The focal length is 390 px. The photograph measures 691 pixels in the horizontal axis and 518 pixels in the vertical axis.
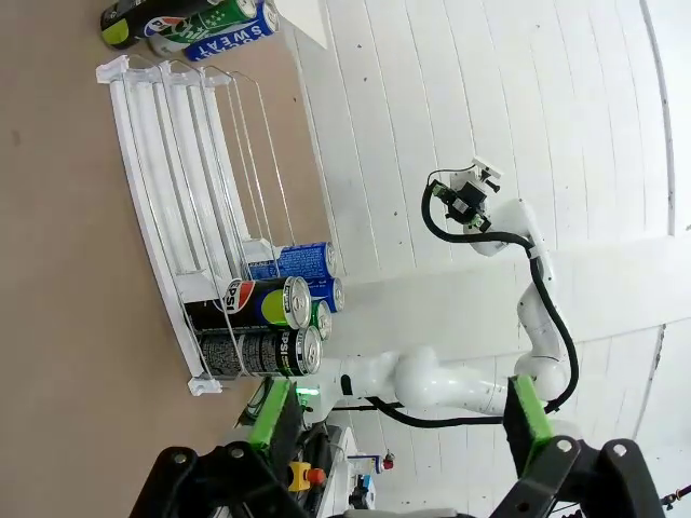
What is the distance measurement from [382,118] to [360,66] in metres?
0.279

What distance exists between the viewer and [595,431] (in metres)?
2.001

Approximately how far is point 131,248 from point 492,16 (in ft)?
6.104

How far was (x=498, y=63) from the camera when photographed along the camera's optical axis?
5.157 feet

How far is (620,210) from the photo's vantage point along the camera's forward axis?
1.620 m

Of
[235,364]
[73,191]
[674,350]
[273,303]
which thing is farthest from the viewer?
[674,350]

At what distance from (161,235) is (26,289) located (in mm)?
157

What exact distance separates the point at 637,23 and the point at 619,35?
0.522ft

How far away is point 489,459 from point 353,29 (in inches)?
101.69

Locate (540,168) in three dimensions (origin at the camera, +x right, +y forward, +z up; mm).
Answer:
(938, 1672, 442)

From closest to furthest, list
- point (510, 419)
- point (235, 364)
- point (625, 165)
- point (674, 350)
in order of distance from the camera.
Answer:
1. point (510, 419)
2. point (235, 364)
3. point (625, 165)
4. point (674, 350)

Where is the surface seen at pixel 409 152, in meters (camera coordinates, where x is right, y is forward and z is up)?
(0.313, 1.791, 0.516)

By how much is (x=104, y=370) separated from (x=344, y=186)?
170.0cm

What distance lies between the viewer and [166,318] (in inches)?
15.73

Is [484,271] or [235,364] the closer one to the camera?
[235,364]

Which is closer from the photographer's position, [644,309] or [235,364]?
[235,364]

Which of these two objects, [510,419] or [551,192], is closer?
[510,419]

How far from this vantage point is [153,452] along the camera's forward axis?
0.337 meters

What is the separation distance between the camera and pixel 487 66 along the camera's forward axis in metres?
1.588

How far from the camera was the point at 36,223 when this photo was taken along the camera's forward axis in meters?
0.244

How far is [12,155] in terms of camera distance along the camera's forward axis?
21.8cm

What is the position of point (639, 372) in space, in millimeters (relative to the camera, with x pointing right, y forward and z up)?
(1801, 1824, -679)

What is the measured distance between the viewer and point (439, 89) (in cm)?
166.8
